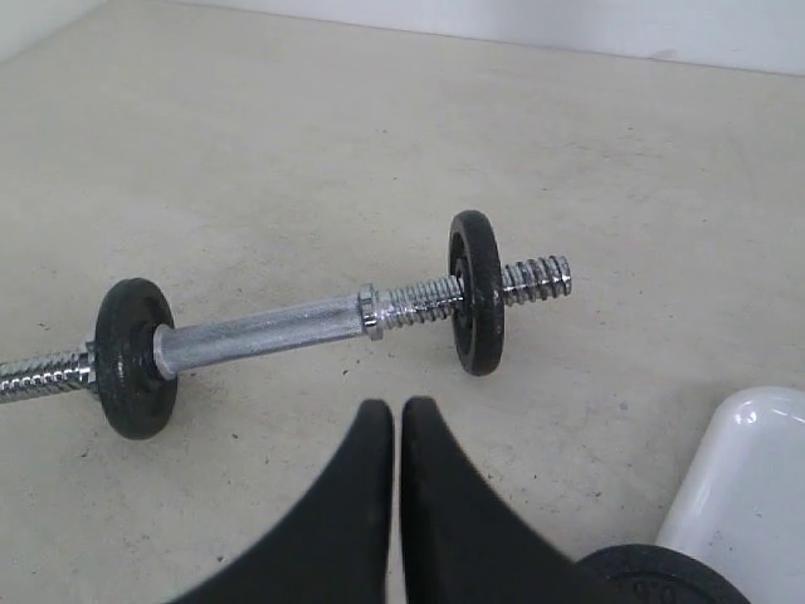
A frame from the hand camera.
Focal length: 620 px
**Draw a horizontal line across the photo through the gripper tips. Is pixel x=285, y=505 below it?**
yes

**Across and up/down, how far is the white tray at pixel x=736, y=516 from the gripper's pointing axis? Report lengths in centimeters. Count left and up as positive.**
[-15.7, -13.2]

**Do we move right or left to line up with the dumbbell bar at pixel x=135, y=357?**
left

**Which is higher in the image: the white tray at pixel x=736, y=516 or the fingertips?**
the fingertips

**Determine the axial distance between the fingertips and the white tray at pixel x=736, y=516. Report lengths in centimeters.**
12.7

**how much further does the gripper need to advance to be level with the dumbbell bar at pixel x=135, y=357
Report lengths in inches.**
7.8

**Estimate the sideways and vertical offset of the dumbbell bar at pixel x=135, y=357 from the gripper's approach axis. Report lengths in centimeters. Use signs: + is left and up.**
[13.8, -8.6]

